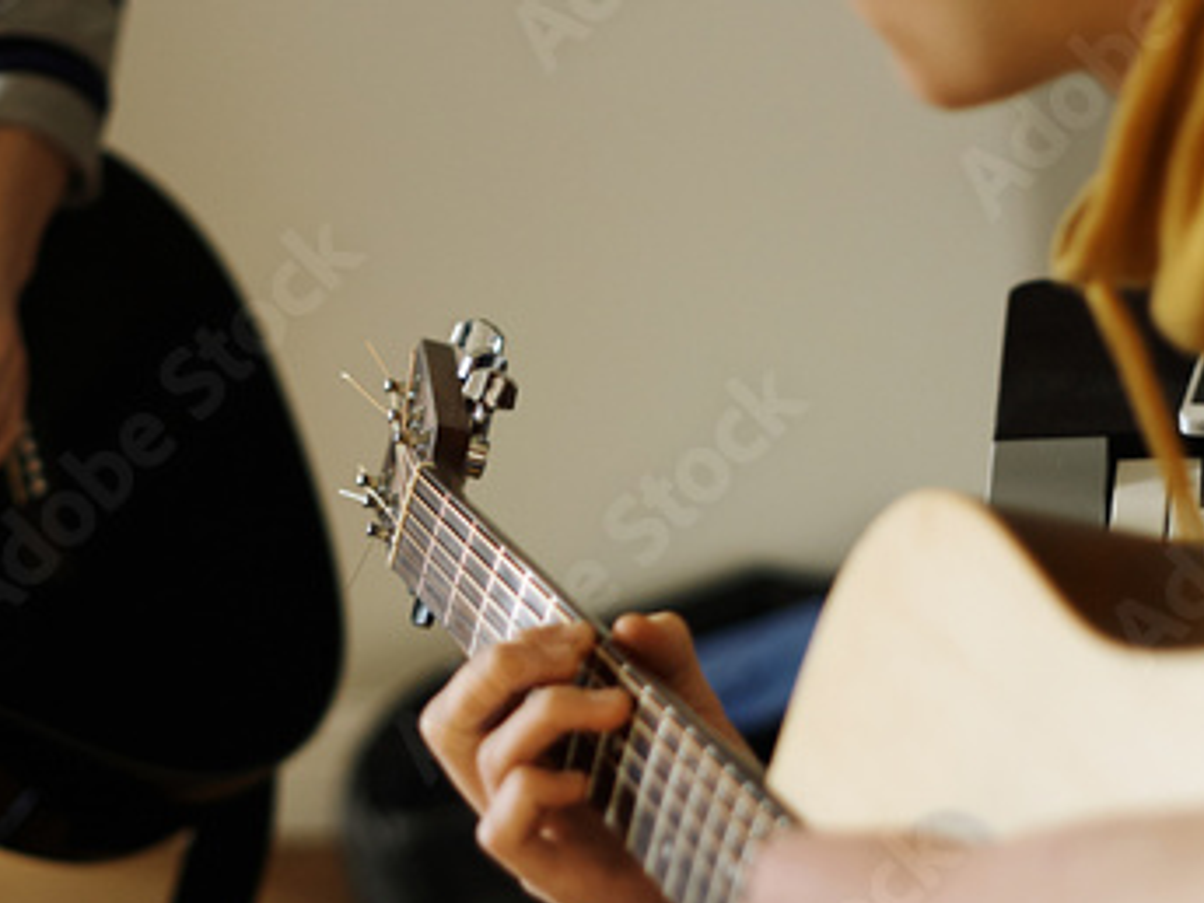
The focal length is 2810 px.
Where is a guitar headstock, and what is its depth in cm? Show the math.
Location: (439, 421)
Opposite edges: (369, 533), (495, 327)
Span in pixels = √((495 − 369)² + (533 − 327)²) = 241 px
Actual span ≈ 15.6 cm
Distance = focal length × actual span ÷ span in pixels = 2810 × 15.6 ÷ 241 = 181.9 cm
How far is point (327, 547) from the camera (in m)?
2.25
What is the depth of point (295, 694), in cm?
231.4
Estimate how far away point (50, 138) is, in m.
2.30
